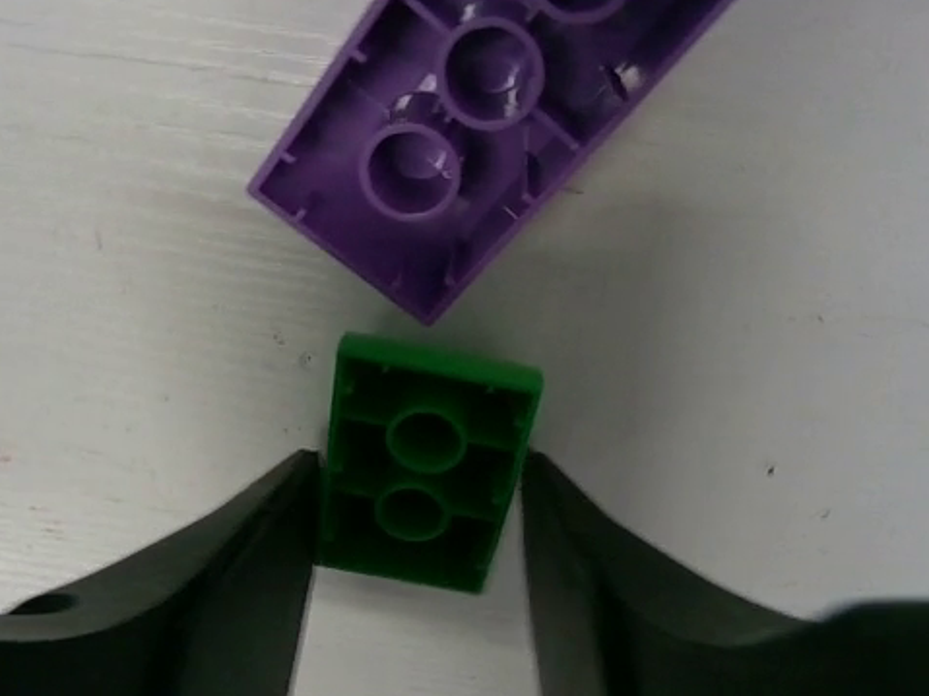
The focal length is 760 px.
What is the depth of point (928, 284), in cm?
12.4
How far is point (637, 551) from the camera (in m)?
0.096
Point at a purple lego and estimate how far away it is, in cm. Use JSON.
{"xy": [522, 26], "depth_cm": 8.7}
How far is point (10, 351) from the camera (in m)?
0.146
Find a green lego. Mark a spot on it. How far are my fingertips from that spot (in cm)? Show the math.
Where the fingertips would meet: at (420, 470), depth ≈ 14.9 cm
Green lego: at (427, 441), depth ≈ 12.7 cm
Forward = object depth − fingertip depth = 12.7 − 14.9 = -2.2 cm
Right of the fingertips ≈ 0.2 cm
Down from the fingertips ≈ -0.7 cm
Straight-line distance = √(forward² + right² + down²) = √((-2.2)² + 0.2² + (-0.7)²) = 2.3 cm
